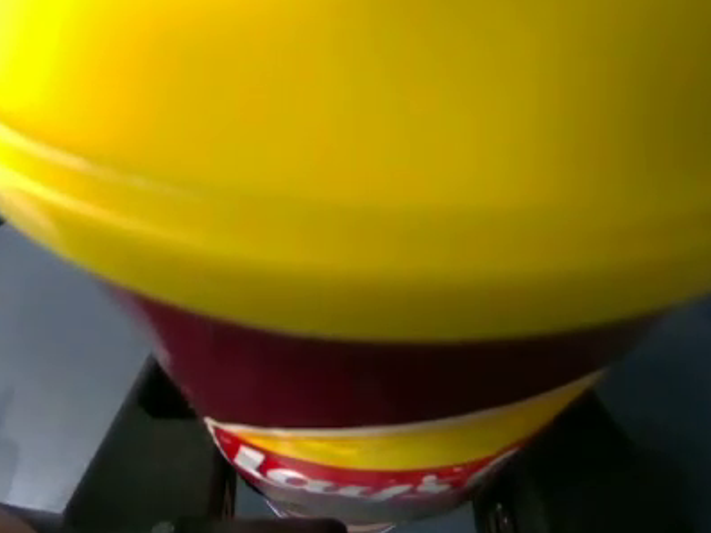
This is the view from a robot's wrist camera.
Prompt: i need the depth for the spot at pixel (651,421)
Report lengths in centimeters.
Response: approx. 24.1 cm

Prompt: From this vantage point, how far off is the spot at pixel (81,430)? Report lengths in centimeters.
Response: approx. 22.3 cm

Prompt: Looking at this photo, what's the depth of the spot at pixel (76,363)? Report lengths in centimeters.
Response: approx. 23.6 cm

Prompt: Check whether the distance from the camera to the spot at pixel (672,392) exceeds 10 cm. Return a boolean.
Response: true

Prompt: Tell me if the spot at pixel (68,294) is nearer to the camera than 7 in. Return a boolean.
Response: false

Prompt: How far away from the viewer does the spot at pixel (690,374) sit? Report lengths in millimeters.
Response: approx. 250 mm

